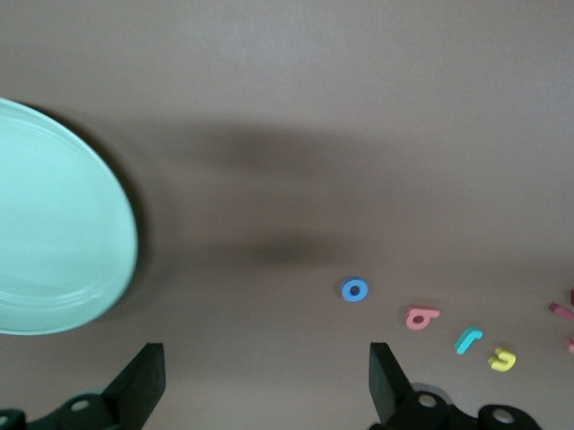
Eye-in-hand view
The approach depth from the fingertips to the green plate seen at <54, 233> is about 13.5 centimeters.
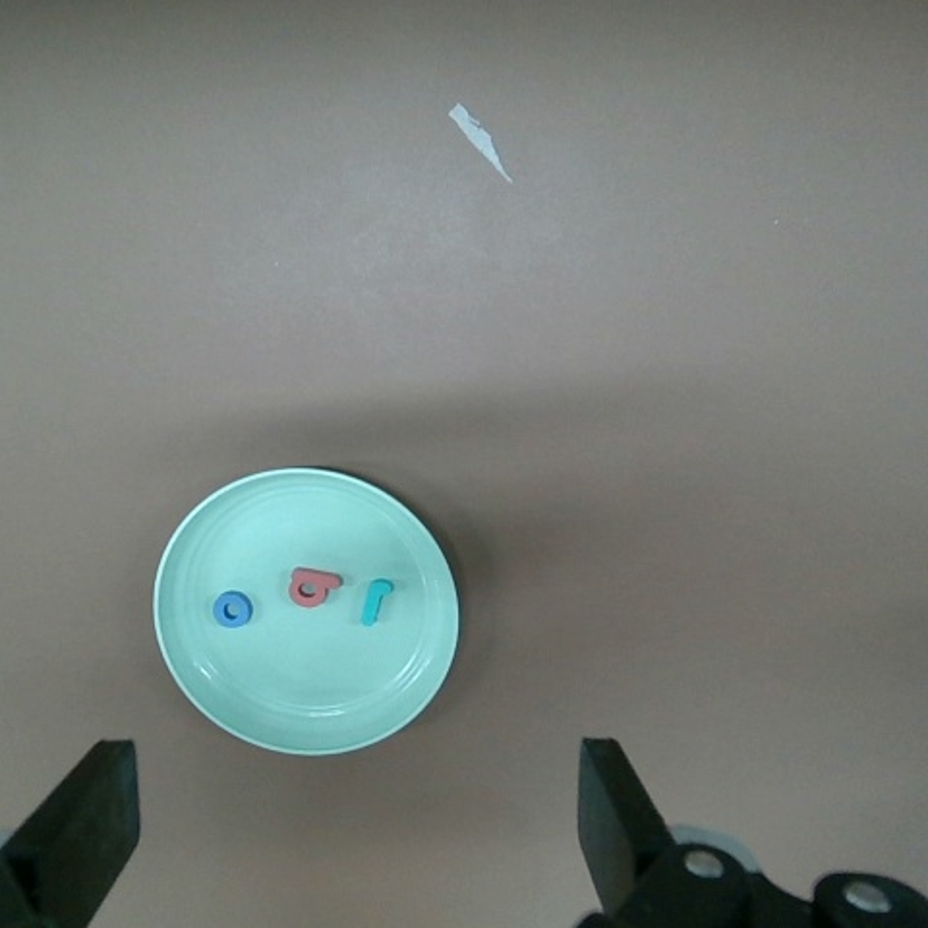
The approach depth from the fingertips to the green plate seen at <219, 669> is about 34.3 centimeters.
